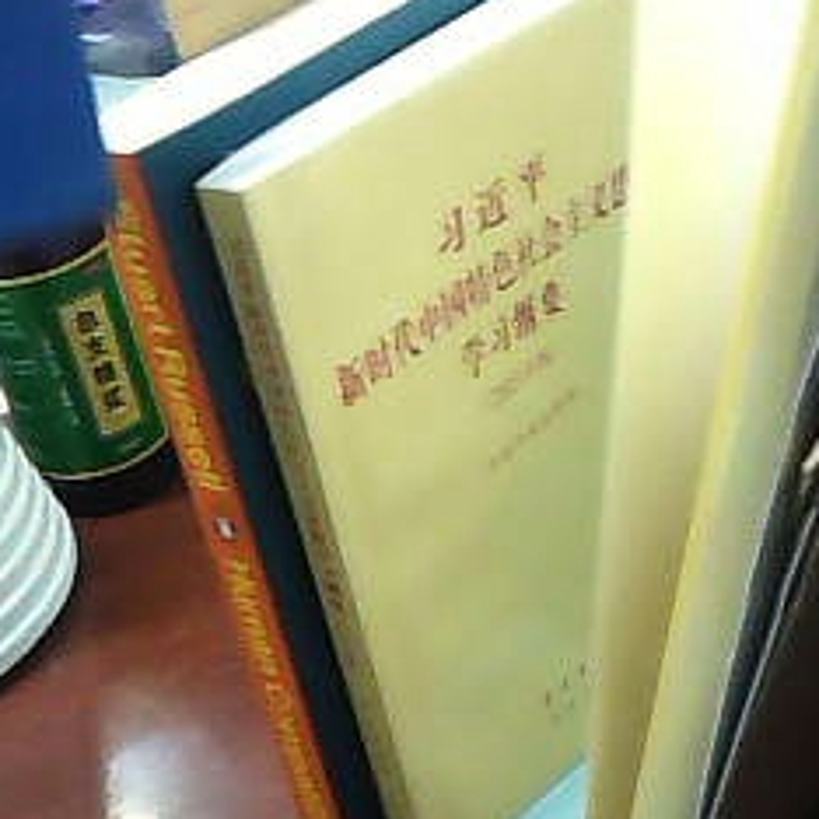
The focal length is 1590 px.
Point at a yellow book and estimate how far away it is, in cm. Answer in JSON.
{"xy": [418, 229], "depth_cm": 34.6}
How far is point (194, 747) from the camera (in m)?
0.516
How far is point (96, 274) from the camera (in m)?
0.577
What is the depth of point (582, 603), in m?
0.442
